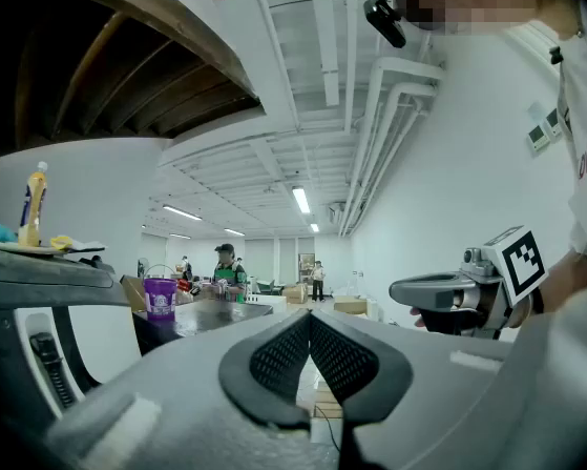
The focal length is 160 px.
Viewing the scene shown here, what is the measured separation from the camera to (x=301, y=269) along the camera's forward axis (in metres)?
4.88

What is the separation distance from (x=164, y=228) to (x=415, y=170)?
19.832 feet

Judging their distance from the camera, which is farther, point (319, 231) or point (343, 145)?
point (319, 231)

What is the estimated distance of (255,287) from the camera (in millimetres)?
4997

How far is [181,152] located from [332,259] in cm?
441.1

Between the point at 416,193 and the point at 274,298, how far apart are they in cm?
327.6

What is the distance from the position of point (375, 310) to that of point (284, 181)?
2.69m

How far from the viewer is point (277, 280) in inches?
194.21

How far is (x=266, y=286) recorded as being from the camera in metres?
4.95

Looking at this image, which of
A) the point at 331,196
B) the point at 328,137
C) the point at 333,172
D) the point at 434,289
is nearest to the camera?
the point at 434,289

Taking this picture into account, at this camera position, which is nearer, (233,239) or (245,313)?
(245,313)

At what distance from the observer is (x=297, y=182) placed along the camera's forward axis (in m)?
2.65

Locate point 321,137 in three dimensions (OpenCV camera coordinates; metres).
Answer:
(0.335, -1.204, 1.745)

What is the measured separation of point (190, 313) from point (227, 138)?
1.62 m

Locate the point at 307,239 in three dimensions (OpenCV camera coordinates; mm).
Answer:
(433, 134, 5020)

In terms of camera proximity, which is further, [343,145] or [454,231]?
[343,145]

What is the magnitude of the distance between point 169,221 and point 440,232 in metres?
5.93

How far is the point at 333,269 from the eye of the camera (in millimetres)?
4688

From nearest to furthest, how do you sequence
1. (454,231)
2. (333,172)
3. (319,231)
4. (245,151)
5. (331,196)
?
(454,231), (245,151), (333,172), (331,196), (319,231)

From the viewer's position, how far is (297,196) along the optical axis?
2.61 m

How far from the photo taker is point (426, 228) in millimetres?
1124

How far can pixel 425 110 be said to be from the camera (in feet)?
2.57

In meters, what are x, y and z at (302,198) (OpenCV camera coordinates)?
(0.159, -0.634, 2.678)
